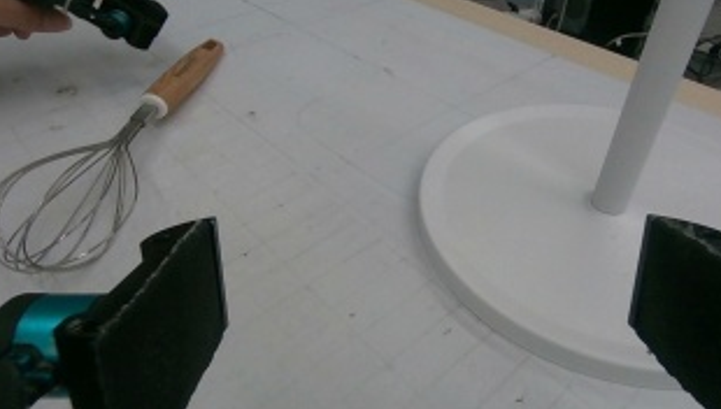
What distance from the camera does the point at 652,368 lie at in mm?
196

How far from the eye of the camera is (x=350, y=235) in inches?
10.83

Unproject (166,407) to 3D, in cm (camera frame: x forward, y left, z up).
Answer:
(7.5, 2.9, -3.0)

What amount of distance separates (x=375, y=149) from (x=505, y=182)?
90 millimetres

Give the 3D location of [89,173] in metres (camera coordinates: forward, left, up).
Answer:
(0.325, 0.171, 0.020)

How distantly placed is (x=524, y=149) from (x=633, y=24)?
1658mm

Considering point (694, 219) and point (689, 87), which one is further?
point (689, 87)

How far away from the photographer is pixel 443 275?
0.247m

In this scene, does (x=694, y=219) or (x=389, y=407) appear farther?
(x=694, y=219)

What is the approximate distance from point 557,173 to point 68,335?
0.911ft

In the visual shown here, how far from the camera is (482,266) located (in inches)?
9.46

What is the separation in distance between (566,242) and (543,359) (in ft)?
0.213

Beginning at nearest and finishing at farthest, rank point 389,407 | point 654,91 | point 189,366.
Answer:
point 189,366
point 389,407
point 654,91

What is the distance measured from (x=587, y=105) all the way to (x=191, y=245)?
1.164 feet

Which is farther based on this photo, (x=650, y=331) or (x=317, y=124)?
(x=317, y=124)

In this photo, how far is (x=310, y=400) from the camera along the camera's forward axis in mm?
204

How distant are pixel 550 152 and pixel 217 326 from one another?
263 mm

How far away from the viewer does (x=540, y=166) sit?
29.8cm

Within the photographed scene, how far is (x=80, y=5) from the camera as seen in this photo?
1.166 ft

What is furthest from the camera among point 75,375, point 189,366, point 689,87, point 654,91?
point 689,87

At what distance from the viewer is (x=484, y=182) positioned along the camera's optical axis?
0.288m

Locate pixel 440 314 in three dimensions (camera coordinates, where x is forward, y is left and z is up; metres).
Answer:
(0.233, -0.038, -0.052)

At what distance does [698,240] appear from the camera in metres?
0.081
